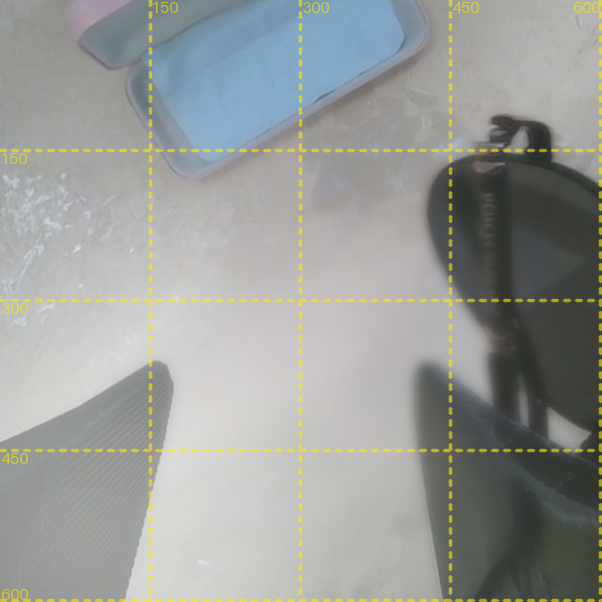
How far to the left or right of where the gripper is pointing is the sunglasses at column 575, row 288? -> 5.6 centimeters right
